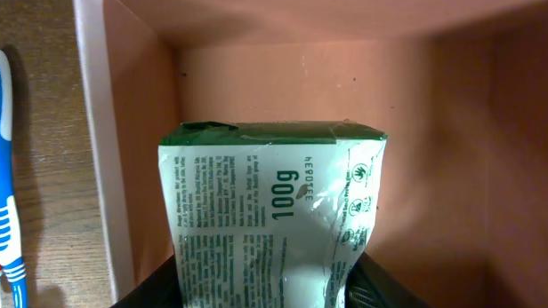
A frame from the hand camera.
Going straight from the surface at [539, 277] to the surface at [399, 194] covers 0.08 m.
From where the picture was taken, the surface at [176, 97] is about 0.16 m away.
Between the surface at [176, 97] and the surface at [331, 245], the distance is 0.13 m.
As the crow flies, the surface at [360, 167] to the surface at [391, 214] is 0.13 m.
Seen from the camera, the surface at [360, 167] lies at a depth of 0.07 m.
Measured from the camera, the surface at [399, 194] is 0.18 m away.
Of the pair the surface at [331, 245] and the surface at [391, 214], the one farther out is the surface at [391, 214].
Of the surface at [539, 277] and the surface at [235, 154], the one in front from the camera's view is the surface at [235, 154].
